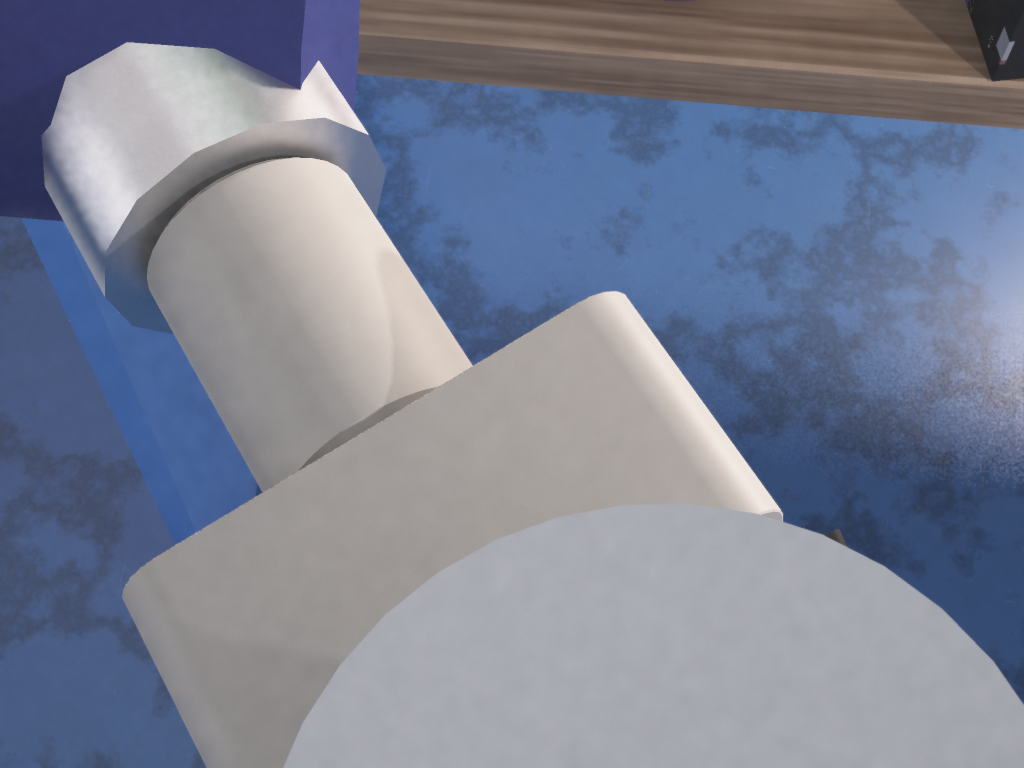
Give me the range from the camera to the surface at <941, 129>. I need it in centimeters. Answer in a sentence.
Its depth is about 154.6 centimetres.

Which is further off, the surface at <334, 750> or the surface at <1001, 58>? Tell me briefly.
Looks like the surface at <1001, 58>.

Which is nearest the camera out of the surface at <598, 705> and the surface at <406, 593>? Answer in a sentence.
The surface at <598, 705> is closer to the camera.

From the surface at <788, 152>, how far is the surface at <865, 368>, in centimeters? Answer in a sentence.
I get 23.4 centimetres.

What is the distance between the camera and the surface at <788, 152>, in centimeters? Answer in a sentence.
I'd say 153.1 centimetres.

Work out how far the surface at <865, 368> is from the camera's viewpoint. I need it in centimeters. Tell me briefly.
About 142.9 centimetres.

